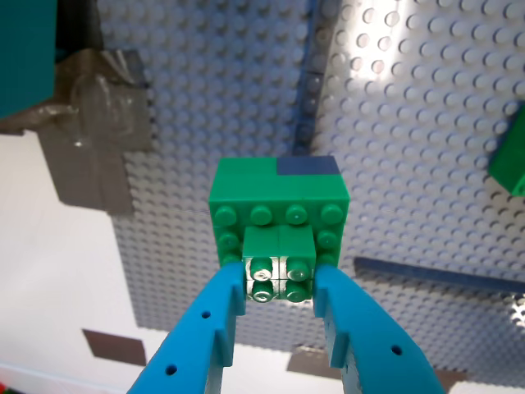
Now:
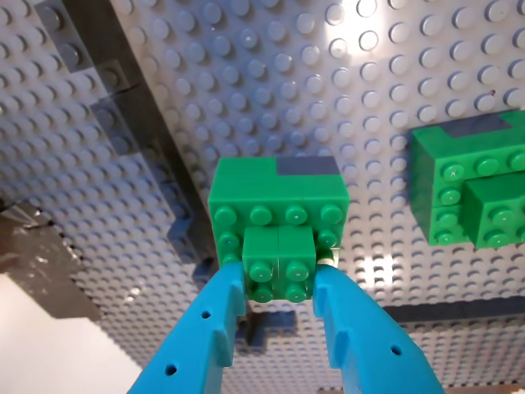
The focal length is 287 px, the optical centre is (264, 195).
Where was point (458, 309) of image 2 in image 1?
[468, 279]
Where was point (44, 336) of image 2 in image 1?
[29, 224]
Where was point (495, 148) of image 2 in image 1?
out of view
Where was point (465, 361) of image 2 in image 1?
[438, 337]
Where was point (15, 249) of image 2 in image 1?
[76, 103]
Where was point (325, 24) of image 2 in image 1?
out of view
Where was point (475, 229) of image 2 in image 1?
out of view
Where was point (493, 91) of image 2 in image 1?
out of view
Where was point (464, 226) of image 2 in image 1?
out of view
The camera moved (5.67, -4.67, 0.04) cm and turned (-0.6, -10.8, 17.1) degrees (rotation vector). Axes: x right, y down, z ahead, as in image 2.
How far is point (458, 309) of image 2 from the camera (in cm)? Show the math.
Same point in image 1: (468, 279)
Lens distortion: small
With the camera's turn undone = (468, 279) rotated by (0.6, 10.8, -17.1) degrees = (582, 207)
Parallax in x = 582 - 458 = 124 px
Pixels from centre = 582 - 264 = 318 px
Depth = (focal length * move right - pixels from centre * move ahead) / parallax = (287 * 5.67 - 318 * 0.04) / 124 = (1627.29 - 12.72) / 124 = 1614.57 / 124 = 13.0 cm
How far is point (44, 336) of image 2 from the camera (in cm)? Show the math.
Same point in image 1: (29, 224)
Lens distortion: small
With the camera's turn undone = (29, 224) rotated by (0.6, 10.8, -17.1) degrees = (123, 270)
Parallax in x = 123 - 44 = 79 px
Pixels from centre = 123 - 264 = -141 px
Depth = (focal length * move right - pixels from centre * move ahead) / parallax = (287 * 5.67 - (-141) * 0.04) / 79 = (1627.29 - (-5.64)) / 79 = 1632.93 / 79 = 20.7 cm
